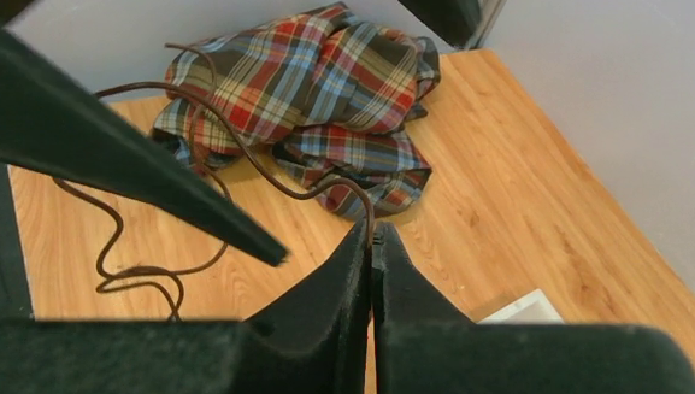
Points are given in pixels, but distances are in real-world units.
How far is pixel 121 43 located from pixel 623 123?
0.65 metres

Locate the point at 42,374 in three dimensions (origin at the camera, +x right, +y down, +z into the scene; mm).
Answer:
(-19, 11, 34)

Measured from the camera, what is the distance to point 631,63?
642mm

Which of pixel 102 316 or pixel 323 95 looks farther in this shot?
pixel 323 95

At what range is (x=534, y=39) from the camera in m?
0.78

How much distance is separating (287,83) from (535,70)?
445 mm

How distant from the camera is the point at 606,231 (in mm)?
681

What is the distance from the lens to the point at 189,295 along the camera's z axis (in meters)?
0.52

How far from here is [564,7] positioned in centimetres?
71.2

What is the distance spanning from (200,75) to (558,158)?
0.51m

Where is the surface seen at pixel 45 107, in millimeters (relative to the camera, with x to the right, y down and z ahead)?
(-42, -13, 75)

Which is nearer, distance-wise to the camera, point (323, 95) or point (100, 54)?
point (323, 95)

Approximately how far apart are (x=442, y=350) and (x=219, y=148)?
0.54 metres

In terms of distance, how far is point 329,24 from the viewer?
1.910 ft

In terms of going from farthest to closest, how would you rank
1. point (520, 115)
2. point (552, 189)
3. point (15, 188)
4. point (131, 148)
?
point (520, 115) > point (552, 189) > point (15, 188) > point (131, 148)

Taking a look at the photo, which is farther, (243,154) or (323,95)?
(243,154)

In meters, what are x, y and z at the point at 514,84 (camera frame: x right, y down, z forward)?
(0.277, -0.184, 0.822)

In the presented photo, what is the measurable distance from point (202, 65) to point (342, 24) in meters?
0.17

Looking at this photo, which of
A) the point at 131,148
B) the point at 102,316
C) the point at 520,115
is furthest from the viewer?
the point at 520,115

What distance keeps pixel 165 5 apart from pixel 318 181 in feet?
0.88

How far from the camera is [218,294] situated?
52.3cm

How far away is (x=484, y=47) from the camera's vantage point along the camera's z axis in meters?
0.87

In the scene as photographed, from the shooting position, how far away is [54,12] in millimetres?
557
